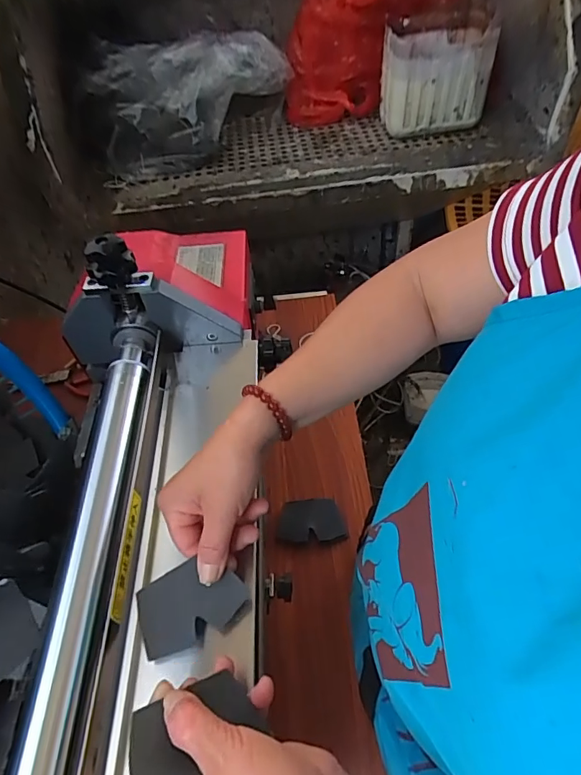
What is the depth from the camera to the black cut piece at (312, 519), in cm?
60.6
